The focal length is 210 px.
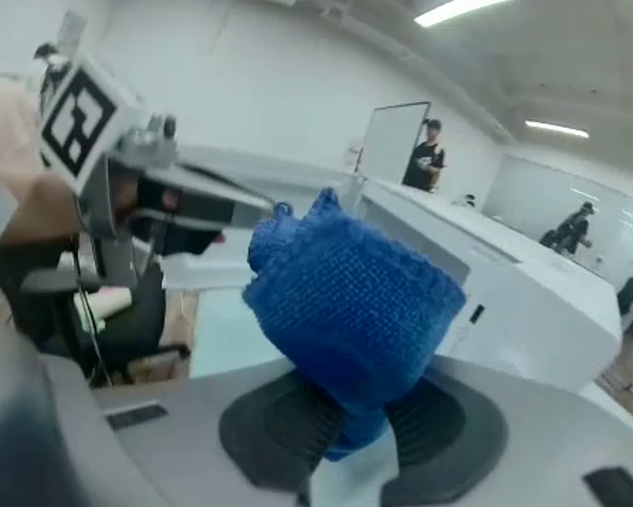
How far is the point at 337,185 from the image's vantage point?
40.0cm

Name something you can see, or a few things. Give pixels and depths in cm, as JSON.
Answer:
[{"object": "blue cloth", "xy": [352, 298], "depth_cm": 6.8}]

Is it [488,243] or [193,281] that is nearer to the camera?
[488,243]

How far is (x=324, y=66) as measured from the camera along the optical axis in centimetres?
266.2

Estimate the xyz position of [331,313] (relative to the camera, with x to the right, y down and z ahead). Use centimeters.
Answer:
(0.5, 2.0, 7.0)

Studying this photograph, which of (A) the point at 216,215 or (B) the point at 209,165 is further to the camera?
(B) the point at 209,165

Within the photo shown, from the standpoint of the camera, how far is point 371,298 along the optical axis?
0.067 m

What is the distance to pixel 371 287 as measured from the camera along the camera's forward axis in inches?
2.63

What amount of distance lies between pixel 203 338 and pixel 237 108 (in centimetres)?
345.7

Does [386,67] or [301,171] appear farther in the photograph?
[386,67]

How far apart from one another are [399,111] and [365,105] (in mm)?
1380

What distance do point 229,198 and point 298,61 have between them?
12.116 feet

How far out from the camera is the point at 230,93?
265.2 centimetres

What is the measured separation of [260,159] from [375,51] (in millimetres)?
3998

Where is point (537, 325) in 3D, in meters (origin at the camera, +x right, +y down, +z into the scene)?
(0.150, 0.055, 0.097)

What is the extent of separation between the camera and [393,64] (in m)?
2.763

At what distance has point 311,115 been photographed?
3047 millimetres

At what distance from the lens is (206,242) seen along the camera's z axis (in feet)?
0.706
